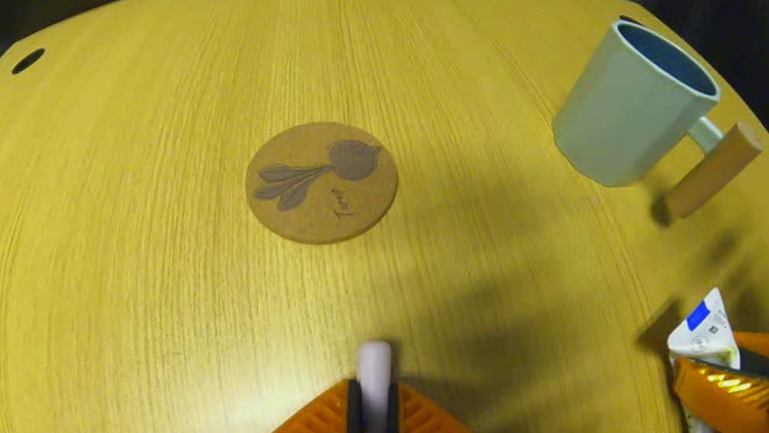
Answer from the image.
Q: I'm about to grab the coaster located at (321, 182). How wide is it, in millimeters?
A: roughly 89 millimeters
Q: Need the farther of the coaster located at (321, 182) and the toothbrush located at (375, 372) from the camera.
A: the coaster
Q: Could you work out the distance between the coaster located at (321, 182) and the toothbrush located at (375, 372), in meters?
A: roughly 0.12 meters
